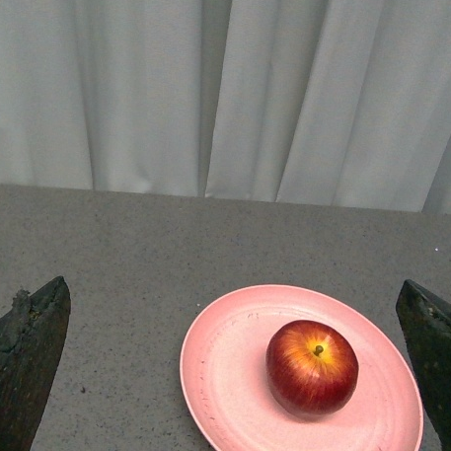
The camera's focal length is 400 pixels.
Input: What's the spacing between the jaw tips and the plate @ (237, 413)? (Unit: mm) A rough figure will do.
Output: 304 millimeters
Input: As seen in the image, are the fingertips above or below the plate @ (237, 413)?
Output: above
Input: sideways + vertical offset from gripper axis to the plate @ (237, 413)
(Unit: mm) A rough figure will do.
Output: 30 millimeters right; 267 millimeters down
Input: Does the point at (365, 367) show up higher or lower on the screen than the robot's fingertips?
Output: lower
